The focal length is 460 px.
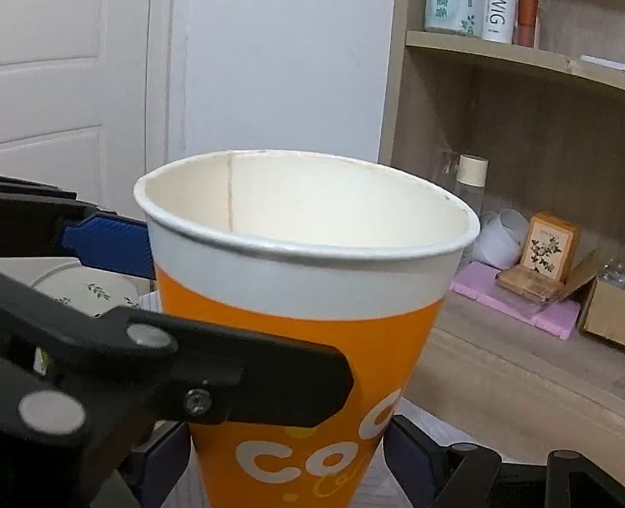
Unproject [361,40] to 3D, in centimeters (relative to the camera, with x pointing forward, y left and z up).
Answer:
(87.5, -10.4, 44.0)

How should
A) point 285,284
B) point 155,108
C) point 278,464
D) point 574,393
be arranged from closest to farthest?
1. point 285,284
2. point 278,464
3. point 574,393
4. point 155,108

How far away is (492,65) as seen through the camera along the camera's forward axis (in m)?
0.52

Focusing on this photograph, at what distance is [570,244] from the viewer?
22.21 inches

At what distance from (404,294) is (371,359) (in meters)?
0.02

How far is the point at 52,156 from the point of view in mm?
991

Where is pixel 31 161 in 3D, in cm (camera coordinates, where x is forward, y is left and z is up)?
(94.6, 65.9, 24.4)

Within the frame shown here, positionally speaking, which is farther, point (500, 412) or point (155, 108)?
point (155, 108)

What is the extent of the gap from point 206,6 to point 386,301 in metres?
1.25

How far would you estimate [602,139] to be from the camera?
0.57 m

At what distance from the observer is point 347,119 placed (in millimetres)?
947

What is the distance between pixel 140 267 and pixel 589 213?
2.182ft

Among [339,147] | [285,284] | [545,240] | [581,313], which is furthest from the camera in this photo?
[339,147]

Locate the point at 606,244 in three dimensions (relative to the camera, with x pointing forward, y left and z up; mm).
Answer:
(598, -441, 29)

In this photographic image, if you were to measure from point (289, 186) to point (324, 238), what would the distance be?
0.79 inches

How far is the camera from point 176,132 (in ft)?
4.12

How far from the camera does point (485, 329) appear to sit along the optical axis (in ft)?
1.65

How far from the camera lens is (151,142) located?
3.987 ft

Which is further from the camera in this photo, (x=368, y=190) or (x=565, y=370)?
(x=565, y=370)

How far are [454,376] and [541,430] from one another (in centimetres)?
11.7

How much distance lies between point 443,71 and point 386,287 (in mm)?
543

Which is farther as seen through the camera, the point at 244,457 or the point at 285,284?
the point at 244,457

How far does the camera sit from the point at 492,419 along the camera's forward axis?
1.523 ft
